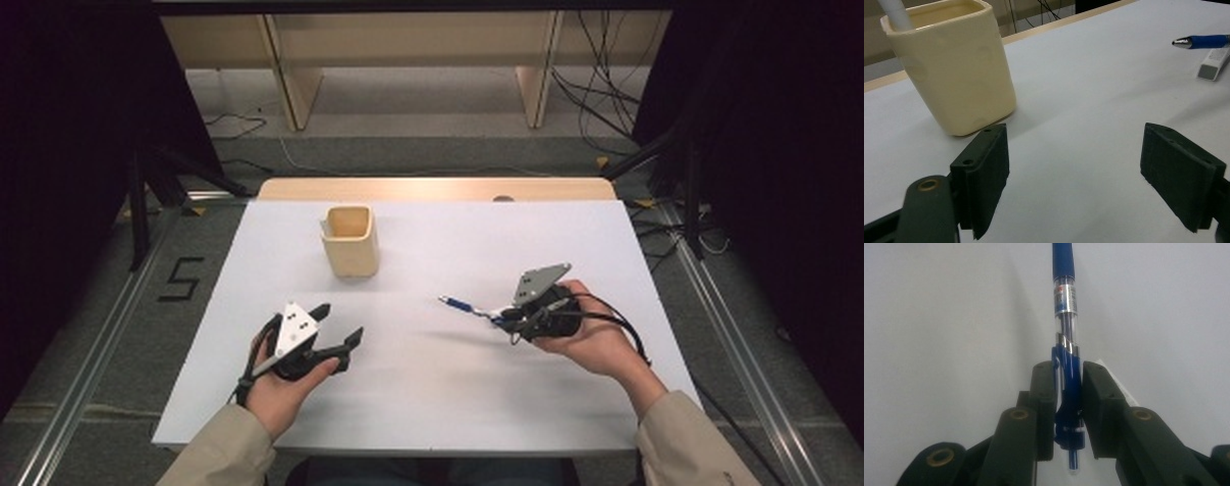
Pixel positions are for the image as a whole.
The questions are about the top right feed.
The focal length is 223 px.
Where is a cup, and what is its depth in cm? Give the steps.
Pixel: (950, 66)
Opposite edges: (906, 72), (1003, 46)
Span in the image = sqrt((1003 - 906)^2 + (72 - 46)^2) = 100 px
Real span ≈ 8.1 cm
Distance = focal length * real span / span in the image = 223 * 8.1 / 100 = 18.1 cm
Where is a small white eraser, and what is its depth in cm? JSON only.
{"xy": [1215, 63], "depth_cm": 25.6}
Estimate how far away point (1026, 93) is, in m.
0.283
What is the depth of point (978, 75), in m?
0.195
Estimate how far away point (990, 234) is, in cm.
15.5
